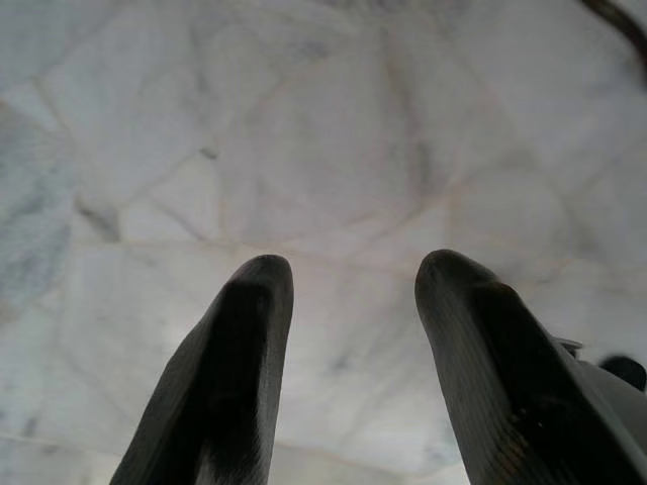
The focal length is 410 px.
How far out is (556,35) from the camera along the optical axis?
797 millimetres

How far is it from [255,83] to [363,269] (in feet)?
1.33

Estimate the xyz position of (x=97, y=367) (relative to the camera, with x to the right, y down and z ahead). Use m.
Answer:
(-0.450, 0.245, 0.810)

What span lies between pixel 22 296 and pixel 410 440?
801mm

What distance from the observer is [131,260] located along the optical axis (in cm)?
79.0

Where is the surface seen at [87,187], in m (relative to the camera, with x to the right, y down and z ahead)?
(-0.474, -0.109, 0.817)

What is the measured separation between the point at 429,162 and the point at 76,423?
84.1cm

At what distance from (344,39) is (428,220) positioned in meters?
0.37

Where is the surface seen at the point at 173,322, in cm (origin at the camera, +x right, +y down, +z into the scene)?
(-28.4, 14.9, 76.7)

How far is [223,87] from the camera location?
2.586ft

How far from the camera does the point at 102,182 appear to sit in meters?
0.81

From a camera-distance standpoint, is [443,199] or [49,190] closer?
[443,199]

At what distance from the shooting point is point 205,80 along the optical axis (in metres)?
0.80

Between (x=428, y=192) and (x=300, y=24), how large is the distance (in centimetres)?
40.8

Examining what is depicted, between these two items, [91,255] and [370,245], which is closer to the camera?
[370,245]

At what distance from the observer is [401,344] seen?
0.68 meters

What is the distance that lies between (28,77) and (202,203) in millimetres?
475

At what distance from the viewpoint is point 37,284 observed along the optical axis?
833 millimetres

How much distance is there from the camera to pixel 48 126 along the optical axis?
0.84 m

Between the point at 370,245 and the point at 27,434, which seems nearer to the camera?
the point at 370,245

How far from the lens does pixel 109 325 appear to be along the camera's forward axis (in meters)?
0.80
